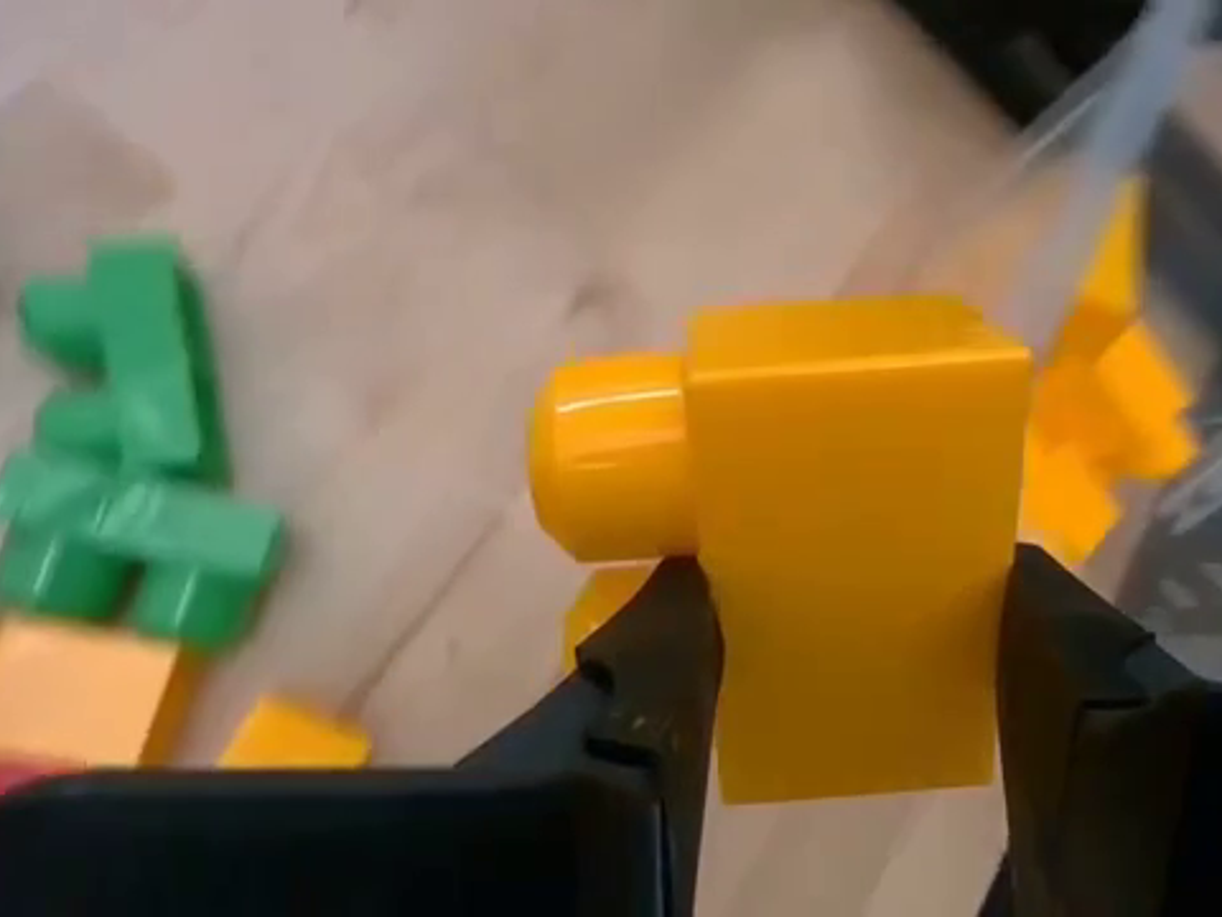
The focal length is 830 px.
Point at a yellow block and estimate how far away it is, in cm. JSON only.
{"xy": [286, 737], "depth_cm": 21.1}
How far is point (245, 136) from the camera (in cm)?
27.0
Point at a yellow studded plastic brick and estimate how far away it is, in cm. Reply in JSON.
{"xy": [854, 396], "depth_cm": 8.7}
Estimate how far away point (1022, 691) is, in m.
0.087
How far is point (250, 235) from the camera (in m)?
0.265
